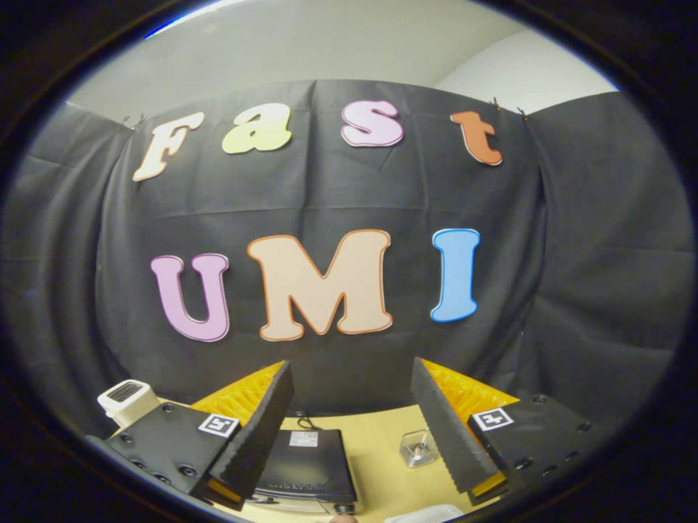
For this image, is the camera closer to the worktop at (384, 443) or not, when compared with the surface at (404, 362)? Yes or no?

Yes.

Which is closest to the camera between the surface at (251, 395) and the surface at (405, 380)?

It looks like the surface at (251, 395) is nearer.

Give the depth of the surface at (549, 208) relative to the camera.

Around 63.9 centimeters.

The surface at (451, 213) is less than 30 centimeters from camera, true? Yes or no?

No.

